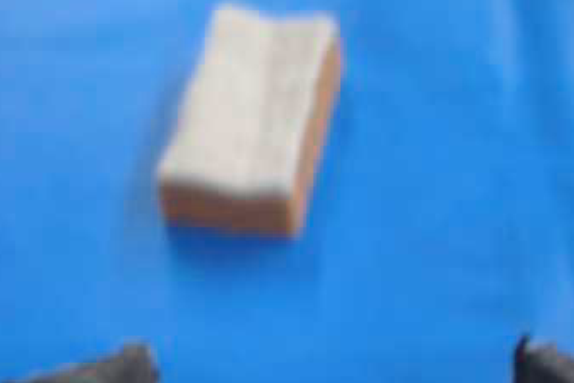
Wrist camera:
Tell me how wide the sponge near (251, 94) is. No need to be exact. roughly 0.07 m
